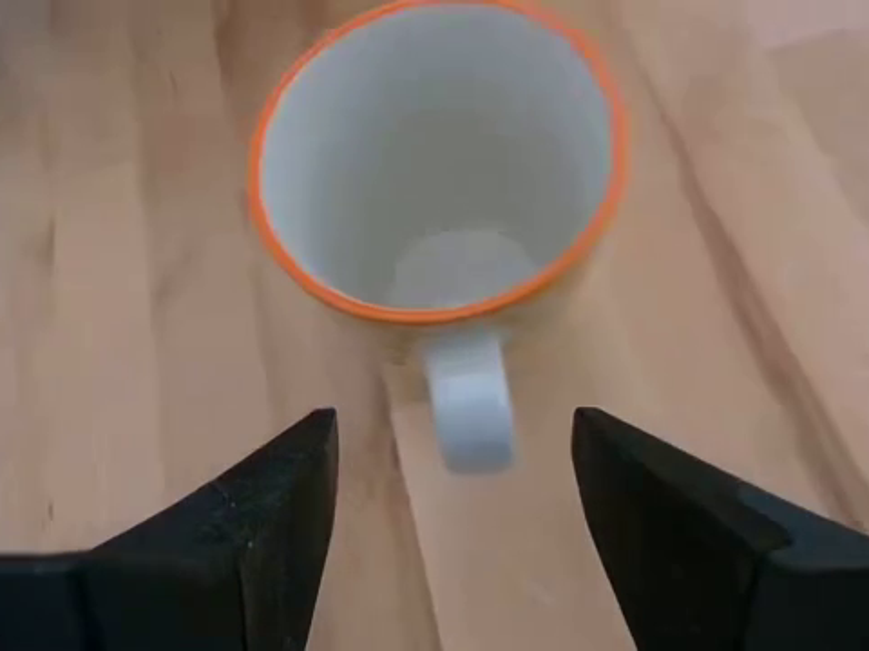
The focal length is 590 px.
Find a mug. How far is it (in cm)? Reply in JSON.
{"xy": [437, 111], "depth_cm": 16.3}
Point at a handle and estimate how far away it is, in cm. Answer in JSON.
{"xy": [460, 353], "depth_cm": 12.9}
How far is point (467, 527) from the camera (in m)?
0.21
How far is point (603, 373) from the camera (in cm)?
21.5
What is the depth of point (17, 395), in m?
0.25
